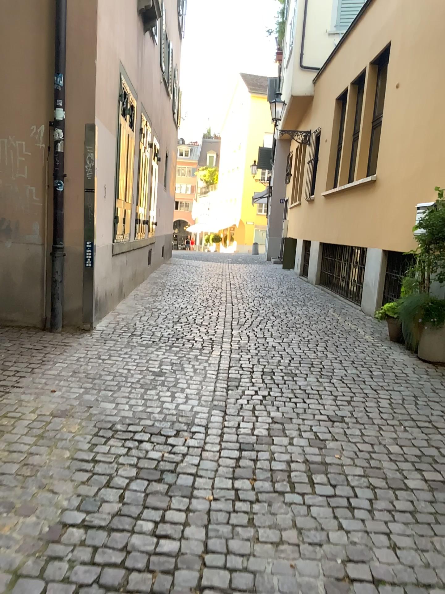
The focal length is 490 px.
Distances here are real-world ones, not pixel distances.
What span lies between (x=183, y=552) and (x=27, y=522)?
0.63m

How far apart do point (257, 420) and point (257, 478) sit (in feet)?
2.43

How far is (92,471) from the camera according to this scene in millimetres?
2387

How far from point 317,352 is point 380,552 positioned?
2.97 metres

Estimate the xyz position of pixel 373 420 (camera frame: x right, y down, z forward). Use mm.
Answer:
(1000, 853, 3264)

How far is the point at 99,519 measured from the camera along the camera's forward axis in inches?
78.8

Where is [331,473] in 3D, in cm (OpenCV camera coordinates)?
(56, 93, 252)

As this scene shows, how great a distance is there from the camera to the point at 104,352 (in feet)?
14.2

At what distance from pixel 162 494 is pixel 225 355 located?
2387mm

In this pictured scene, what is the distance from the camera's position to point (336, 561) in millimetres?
1838

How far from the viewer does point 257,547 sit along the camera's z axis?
190cm

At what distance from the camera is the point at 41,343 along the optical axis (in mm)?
4461

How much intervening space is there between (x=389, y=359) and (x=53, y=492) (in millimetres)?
3539

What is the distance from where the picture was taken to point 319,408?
11.2 ft

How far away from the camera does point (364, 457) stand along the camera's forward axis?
272 centimetres

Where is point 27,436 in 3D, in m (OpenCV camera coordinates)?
(-1.05, 0.79, 2.69)

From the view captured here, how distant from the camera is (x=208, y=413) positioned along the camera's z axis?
324 cm
